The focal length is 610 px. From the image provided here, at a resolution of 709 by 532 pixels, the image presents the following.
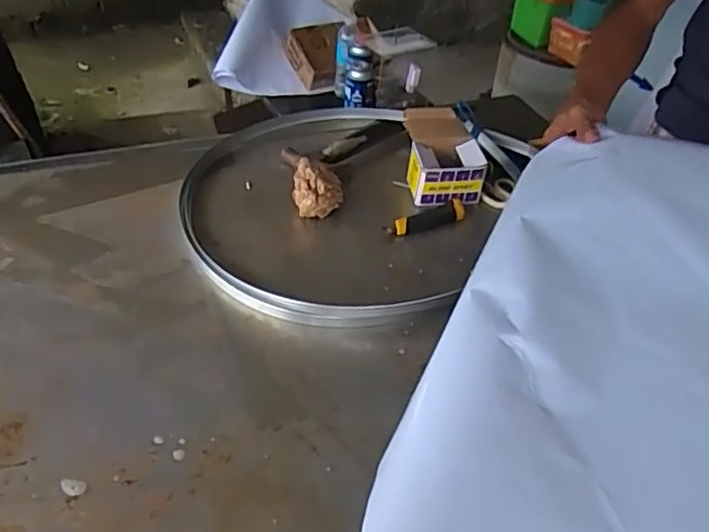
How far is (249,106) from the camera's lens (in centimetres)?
215.4

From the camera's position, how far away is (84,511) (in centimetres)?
62.7

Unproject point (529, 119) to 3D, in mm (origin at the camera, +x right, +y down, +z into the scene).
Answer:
(371, -310, 1293)

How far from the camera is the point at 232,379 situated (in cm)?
76.8

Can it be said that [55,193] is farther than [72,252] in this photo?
Yes

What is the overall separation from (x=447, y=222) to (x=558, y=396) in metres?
0.498

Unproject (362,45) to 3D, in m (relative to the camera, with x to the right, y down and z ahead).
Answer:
(0.021, -0.550, 1.519)

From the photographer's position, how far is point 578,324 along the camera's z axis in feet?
2.037

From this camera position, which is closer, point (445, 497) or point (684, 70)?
point (445, 497)

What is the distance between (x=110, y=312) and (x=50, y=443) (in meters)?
0.209

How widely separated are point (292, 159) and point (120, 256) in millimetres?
350

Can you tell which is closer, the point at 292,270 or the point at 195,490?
the point at 195,490

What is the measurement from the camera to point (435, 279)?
2.967ft

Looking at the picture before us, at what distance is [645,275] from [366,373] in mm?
343

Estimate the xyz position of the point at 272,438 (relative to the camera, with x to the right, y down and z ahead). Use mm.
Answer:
(-94, 198, 701)

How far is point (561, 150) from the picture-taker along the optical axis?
2.609ft

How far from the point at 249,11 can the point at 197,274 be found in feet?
3.729

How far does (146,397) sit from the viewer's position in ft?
2.422

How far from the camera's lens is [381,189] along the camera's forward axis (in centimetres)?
108.5

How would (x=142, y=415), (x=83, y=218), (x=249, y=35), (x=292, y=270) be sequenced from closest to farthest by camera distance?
(x=142, y=415) → (x=292, y=270) → (x=83, y=218) → (x=249, y=35)

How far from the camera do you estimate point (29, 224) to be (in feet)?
3.195

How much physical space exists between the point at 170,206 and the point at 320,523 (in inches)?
23.73

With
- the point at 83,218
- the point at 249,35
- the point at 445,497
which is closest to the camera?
the point at 445,497
